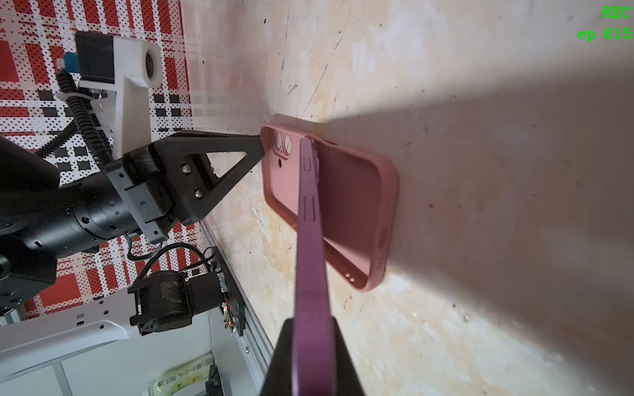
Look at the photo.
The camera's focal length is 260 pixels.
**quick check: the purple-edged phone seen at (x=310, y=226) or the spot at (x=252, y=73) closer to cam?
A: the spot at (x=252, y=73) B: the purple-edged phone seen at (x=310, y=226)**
B

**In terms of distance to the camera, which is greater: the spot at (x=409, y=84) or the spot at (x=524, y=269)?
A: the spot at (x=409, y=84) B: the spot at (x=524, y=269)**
A

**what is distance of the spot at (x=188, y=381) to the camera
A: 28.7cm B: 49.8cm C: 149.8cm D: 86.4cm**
D

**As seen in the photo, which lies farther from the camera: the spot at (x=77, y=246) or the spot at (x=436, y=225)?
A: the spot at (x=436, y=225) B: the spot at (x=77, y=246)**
B

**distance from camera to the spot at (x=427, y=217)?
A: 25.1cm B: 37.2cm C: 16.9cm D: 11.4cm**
D

